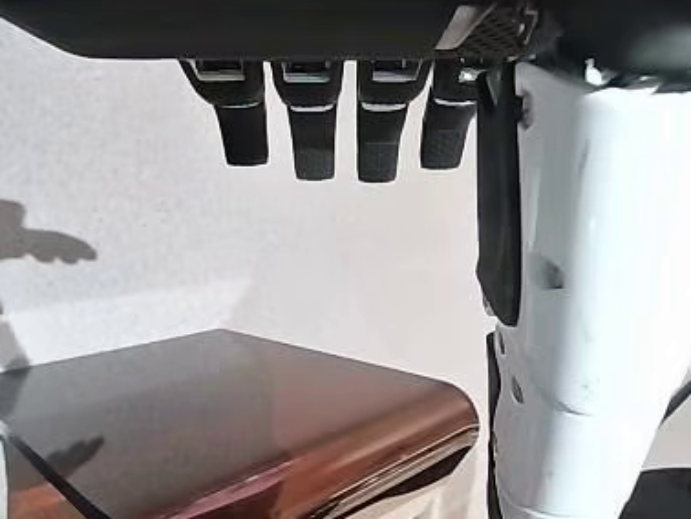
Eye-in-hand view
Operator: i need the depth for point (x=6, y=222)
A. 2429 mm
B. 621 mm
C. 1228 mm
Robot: B
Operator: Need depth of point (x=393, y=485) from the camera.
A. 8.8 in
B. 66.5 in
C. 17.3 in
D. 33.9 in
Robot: C
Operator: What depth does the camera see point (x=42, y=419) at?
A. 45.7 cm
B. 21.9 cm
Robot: A
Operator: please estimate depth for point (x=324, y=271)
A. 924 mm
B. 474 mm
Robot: A
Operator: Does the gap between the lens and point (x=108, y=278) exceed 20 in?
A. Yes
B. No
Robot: A
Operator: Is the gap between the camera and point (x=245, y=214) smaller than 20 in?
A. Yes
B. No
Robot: B
